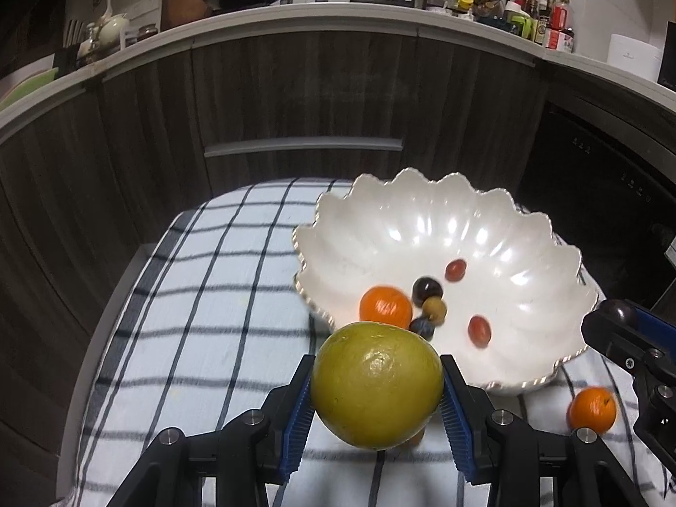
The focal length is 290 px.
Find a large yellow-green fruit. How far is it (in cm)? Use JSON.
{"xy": [376, 379], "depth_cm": 8.3}
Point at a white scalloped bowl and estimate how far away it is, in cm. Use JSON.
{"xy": [397, 231], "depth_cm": 34.0}
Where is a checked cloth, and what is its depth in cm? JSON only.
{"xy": [213, 327], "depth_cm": 24.0}
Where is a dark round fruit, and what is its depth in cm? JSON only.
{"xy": [424, 287], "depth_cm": 26.4}
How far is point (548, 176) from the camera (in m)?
0.694
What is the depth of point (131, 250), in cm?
80.3
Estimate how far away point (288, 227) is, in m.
0.351
